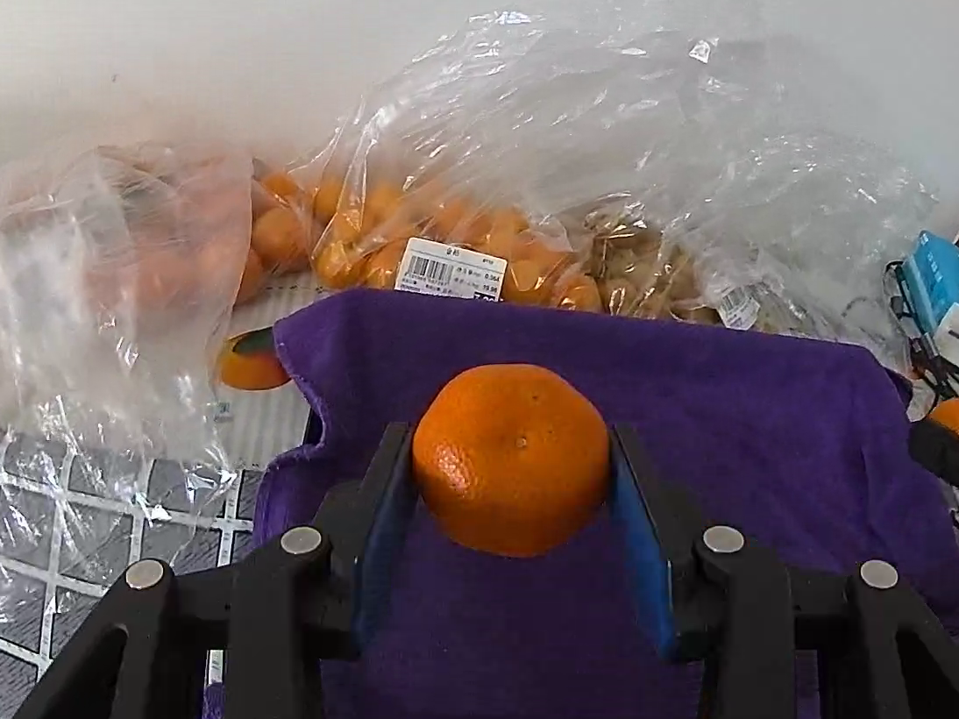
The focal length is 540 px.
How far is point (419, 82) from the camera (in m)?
0.278
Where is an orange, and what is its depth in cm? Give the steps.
Pixel: (511, 468)
Endpoints: (413, 464), (608, 457)
Size in pixels = √((608 − 413)² + (464 − 457)²) = 195 px
True size ≈ 3.9 cm
Distance from the camera = focal length × true size ÷ size in pixels = 540 × 3.9 ÷ 195 = 10.8 cm
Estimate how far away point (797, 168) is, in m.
0.320
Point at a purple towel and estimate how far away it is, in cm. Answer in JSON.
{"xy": [507, 674], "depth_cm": 16.7}
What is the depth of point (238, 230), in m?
0.248
